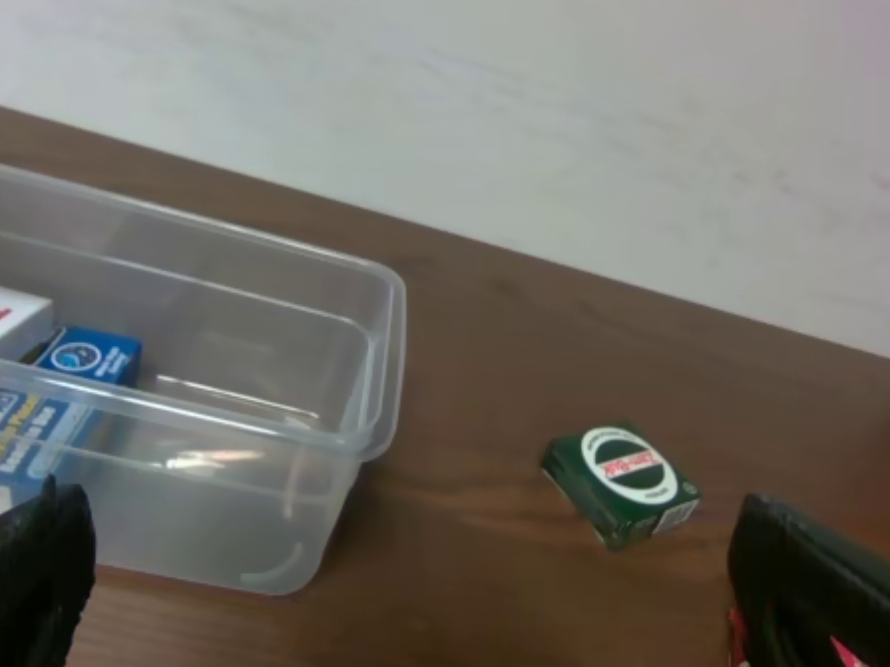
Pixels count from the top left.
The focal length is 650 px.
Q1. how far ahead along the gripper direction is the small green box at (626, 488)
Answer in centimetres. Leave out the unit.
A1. 19.6

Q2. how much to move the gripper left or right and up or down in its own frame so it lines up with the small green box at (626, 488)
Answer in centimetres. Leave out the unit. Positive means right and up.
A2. +11.2, -15.6

